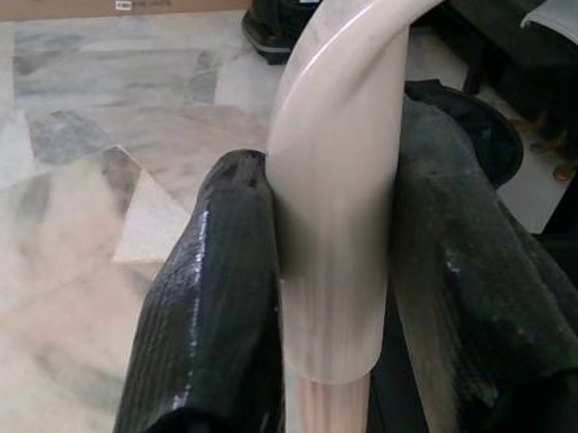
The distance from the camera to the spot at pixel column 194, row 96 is 1.317 m.
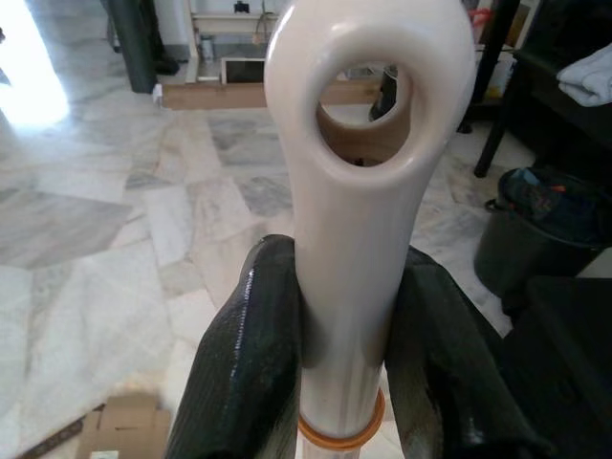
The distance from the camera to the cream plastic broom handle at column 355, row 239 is 0.063 m.
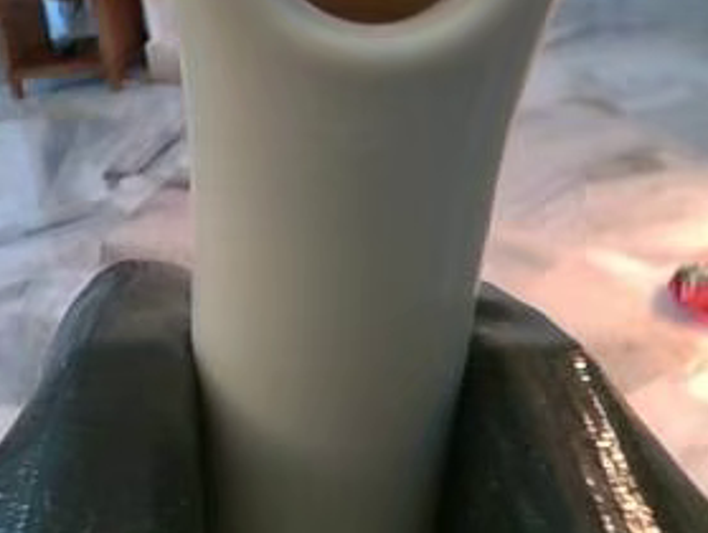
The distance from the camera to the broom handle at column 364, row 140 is 0.063 m.
